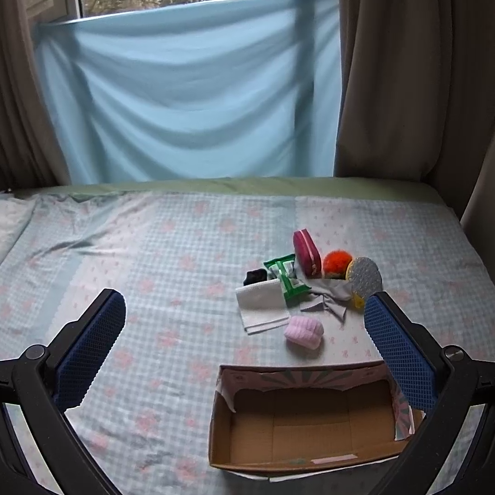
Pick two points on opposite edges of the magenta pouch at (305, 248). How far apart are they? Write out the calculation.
Actual span ~ 11.8 cm
Opposite edges: (299, 230), (315, 277)
Apparent span = sqrt((315 - 299)**2 + (277 - 230)**2) = 50 px
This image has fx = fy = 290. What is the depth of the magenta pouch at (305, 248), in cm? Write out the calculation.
Distance from the camera = focal length * actual span / apparent span = 290 * 11.8 / 50 = 68.4 cm
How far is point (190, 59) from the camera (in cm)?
92.3
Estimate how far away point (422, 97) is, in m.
0.696
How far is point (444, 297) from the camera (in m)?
0.541
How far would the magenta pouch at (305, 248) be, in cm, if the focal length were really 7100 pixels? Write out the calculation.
Distance from the camera = focal length * actual span / apparent span = 7100 * 11.8 / 50 = 1675.6 cm
